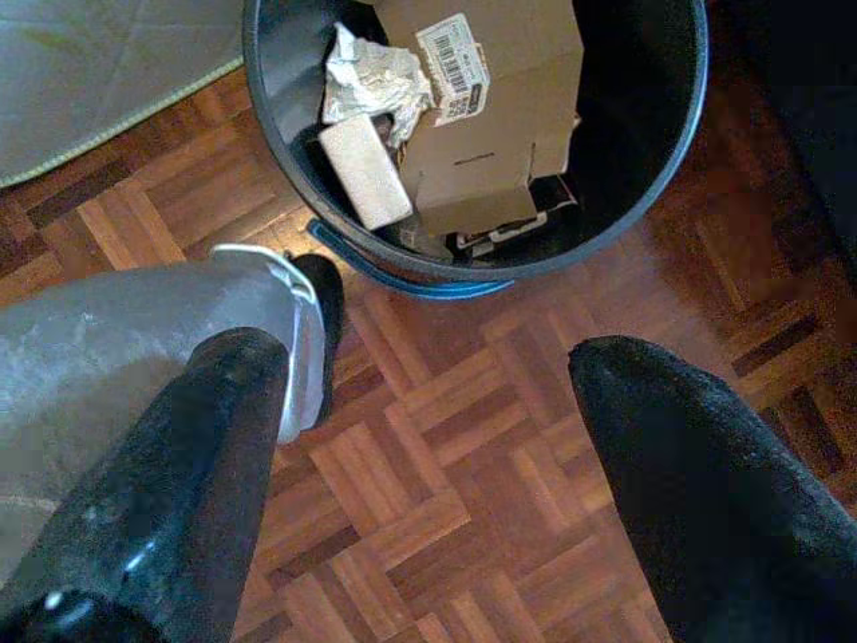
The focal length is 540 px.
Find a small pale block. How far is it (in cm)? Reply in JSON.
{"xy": [364, 170], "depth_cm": 40.8}
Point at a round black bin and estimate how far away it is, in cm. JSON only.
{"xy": [668, 160], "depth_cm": 33.8}
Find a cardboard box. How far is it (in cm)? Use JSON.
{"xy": [488, 121], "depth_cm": 44.0}
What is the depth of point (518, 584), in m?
0.672
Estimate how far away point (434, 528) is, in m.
0.662
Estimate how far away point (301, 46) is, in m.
0.403
